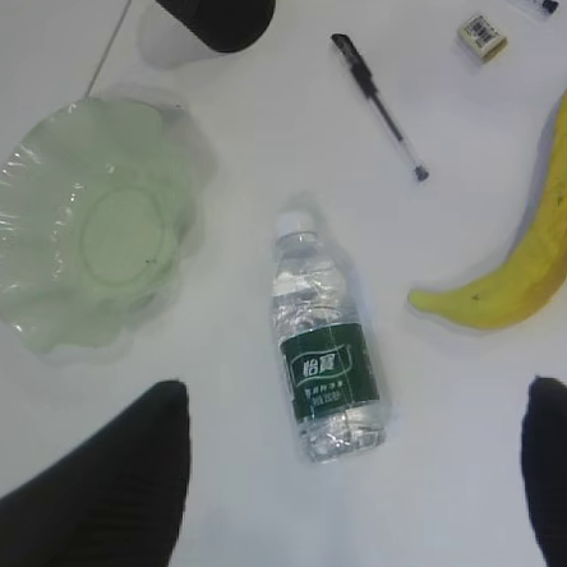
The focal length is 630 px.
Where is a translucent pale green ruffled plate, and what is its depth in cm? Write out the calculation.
Position in the image: (88, 216)
Endpoints: (12, 155), (158, 289)
Size in the image = sqrt((158 - 12)^2 + (289 - 155)^2) = 198 px
Real size ≈ 18.1 cm
Distance = focal length * real size / size in the image = 630 * 18.1 / 198 = 57.6 cm
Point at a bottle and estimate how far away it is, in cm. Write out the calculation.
Position in the image: (318, 330)
Endpoints: (291, 211), (347, 452)
Size in the image = sqrt((347 - 291)^2 + (452 - 211)^2) = 247 px
Real size ≈ 17.5 cm
Distance = focal length * real size / size in the image = 630 * 17.5 / 247 = 44.6 cm
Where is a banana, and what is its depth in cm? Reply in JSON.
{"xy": [499, 299], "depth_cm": 40.5}
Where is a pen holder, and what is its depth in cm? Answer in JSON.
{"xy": [227, 8], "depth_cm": 51.3}
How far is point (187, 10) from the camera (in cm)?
50.6
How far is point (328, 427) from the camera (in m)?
0.41
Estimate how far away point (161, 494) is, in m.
0.10
